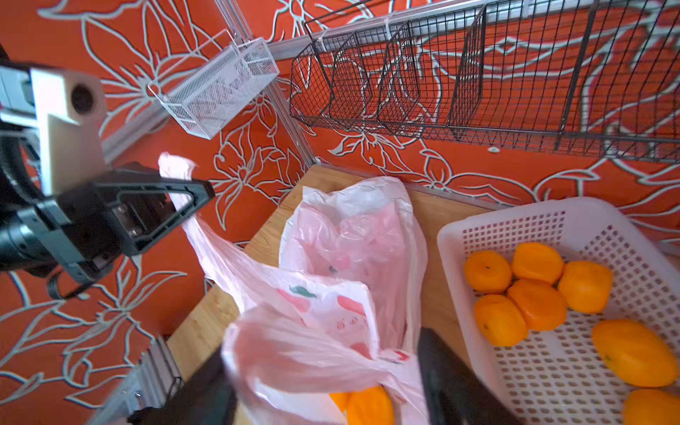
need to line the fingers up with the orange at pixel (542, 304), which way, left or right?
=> To grasp the orange at pixel (542, 304), the jaws have to slide right.
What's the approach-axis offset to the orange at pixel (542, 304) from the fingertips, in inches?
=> The approach-axis offset between the TCP and the orange at pixel (542, 304) is 8.2 inches.
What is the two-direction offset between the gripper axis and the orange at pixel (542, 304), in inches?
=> To line the gripper up with the orange at pixel (542, 304) in its own frame, it should move 12.8 inches to the right and 8.0 inches down.
